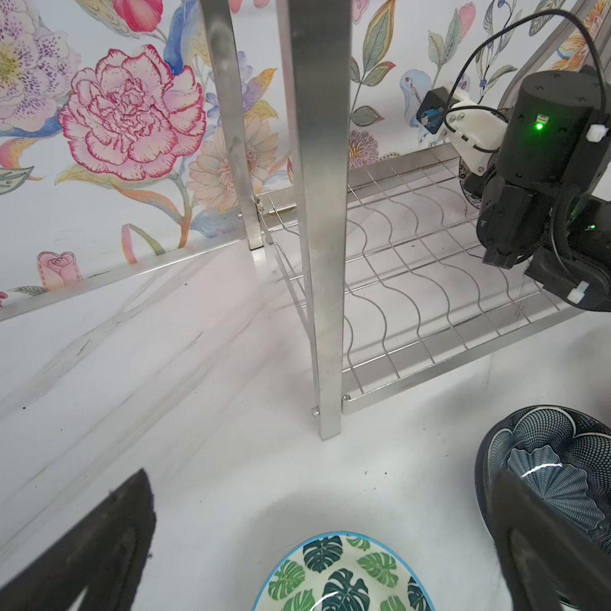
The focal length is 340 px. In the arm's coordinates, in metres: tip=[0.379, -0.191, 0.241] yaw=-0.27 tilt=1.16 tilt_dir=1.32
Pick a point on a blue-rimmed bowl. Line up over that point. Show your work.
Blue-rimmed bowl: at (341, 571)
Spot straight below the gripper: (326, 560)
Error right in the image: about 0.011 m
Error up in the image: about -0.005 m
Image right, in the arm's axes = (cos(yaw), sin(yaw)) = (cos(-0.27), sin(-0.27)) = (0.964, -0.267)
Image up, in the arm's axes = (-sin(yaw), cos(yaw)) = (0.267, 0.964)
Move = error right * image right + error up * image up = 0.011 * (0.964, -0.267) + (-0.005) * (0.267, 0.964) = (0.009, -0.008) m
Target = tip + move = (0.379, -0.191) + (0.009, -0.008) = (0.388, -0.199) m
Distance to move = sqrt(0.009^2 + (-0.008)^2) = 0.012 m
Lined up before moving (within 0.02 m)? 0.012 < 0.02, so yes
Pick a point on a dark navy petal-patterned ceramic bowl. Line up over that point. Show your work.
Dark navy petal-patterned ceramic bowl: at (572, 461)
Spot straight below the gripper: (326, 560)
Error right in the image: about 0.200 m
Error up in the image: about 0.060 m
Image right, in the arm's axes = (cos(yaw), sin(yaw)) = (cos(-0.27), sin(-0.27)) = (0.964, -0.267)
Image up, in the arm's axes = (-sin(yaw), cos(yaw)) = (0.267, 0.964)
Move = error right * image right + error up * image up = 0.200 * (0.964, -0.267) + 0.060 * (0.267, 0.964) = (0.209, 0.004) m
Target = tip + move = (0.379, -0.191) + (0.209, 0.004) = (0.588, -0.187) m
Distance to move = sqrt(0.209^2 + 0.004^2) = 0.209 m
Lined up before moving (within 0.02 m)? 0.209 >= 0.02, so no
